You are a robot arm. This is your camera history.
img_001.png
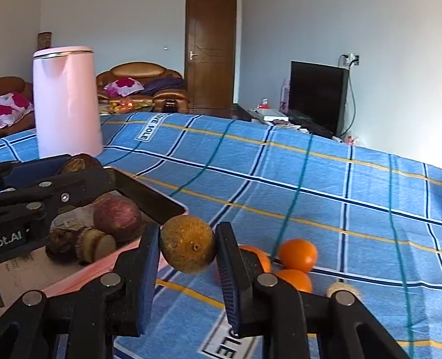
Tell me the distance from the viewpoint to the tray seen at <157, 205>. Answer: 28 centimeters.
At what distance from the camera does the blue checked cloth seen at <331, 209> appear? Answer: 35 centimeters.
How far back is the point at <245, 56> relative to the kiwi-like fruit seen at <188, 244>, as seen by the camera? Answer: 371 centimeters.
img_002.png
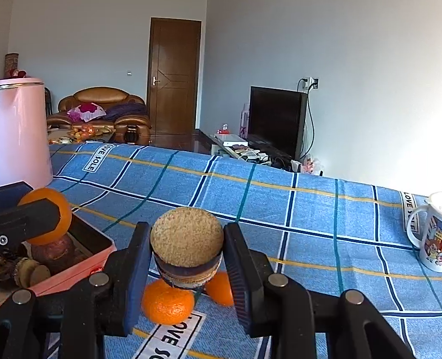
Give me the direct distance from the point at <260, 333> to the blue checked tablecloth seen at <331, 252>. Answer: 31 centimeters.
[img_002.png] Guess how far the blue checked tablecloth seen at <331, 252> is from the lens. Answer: 34 centimeters.
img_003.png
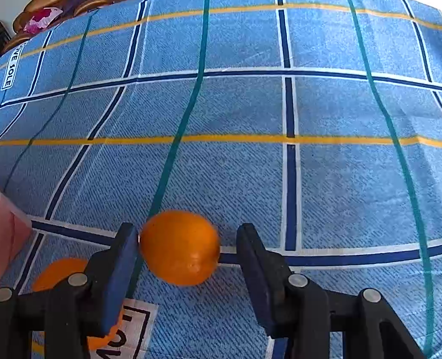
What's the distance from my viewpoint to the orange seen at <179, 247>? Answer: 11 centimeters.
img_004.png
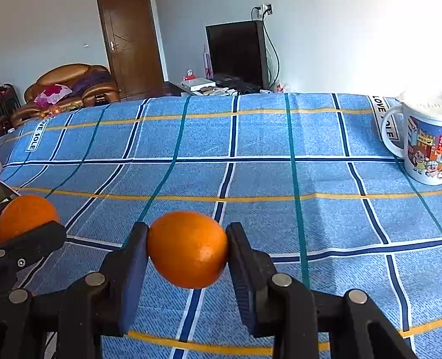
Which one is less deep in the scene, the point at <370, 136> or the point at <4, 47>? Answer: The point at <370, 136>.
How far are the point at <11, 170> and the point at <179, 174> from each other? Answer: 35 centimeters.
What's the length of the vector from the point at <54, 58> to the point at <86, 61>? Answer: 55 centimeters.
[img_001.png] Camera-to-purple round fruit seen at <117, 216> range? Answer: 23 centimeters.
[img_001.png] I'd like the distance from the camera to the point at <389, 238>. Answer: 28 centimeters.
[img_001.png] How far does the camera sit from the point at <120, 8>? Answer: 332 centimeters.
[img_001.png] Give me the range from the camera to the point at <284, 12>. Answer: 236 centimeters.
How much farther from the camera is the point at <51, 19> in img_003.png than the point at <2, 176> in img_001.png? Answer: 207 centimeters.
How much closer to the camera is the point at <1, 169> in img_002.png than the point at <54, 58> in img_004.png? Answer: 278 centimeters.
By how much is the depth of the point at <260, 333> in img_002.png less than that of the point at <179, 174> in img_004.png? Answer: 25 centimeters.
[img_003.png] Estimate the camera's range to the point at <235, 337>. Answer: 10 centimeters.
